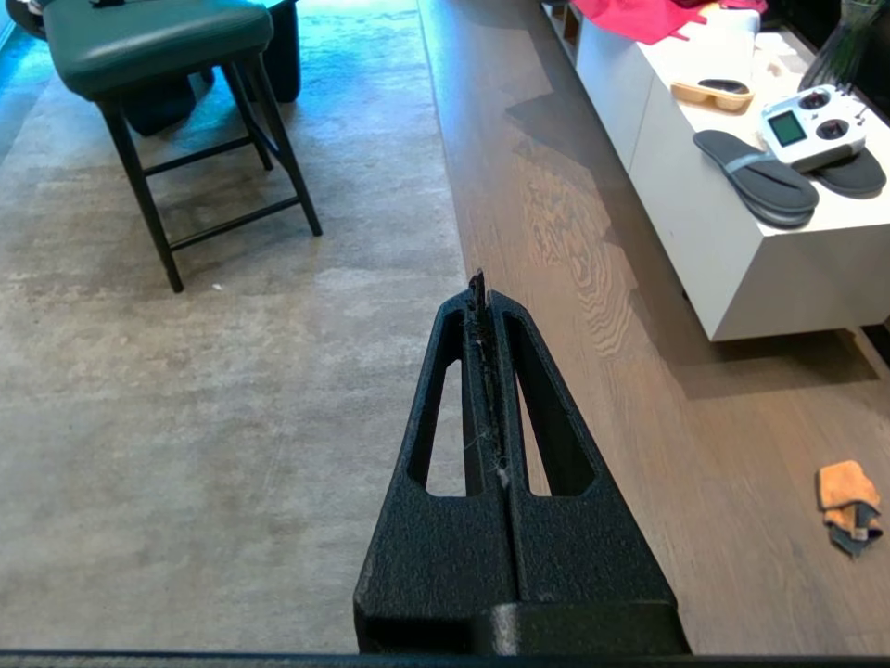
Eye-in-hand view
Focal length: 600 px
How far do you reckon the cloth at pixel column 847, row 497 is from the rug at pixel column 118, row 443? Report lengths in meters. Roughly 1.459 meters.
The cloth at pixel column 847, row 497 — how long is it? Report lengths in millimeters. 163 millimeters or so.
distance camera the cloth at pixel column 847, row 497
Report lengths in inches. It's about 43.2 inches away.
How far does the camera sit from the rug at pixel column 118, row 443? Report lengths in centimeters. Close to 128.6 centimeters.
